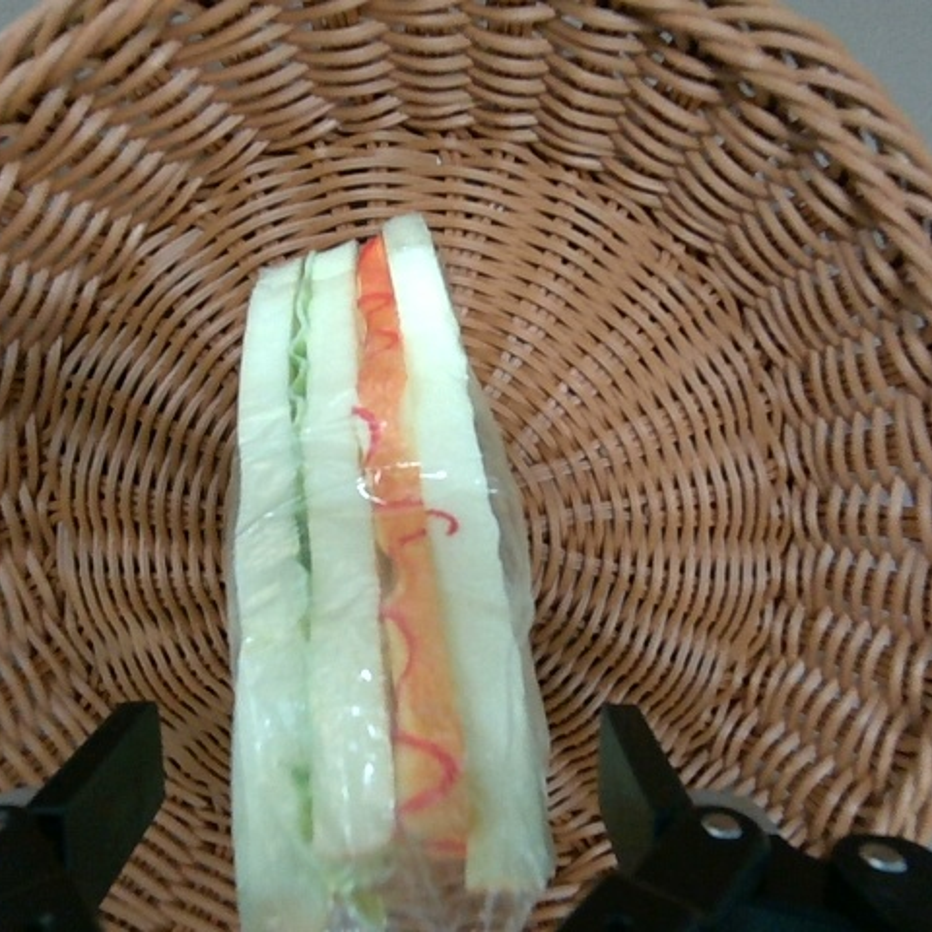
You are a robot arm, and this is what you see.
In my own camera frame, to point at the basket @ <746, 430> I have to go up.
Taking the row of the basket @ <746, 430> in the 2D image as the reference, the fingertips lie below it.
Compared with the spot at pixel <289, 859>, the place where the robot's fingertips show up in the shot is higher.
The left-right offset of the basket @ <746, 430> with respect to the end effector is 9.8 cm right.
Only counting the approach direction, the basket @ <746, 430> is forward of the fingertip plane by 5.8 cm.
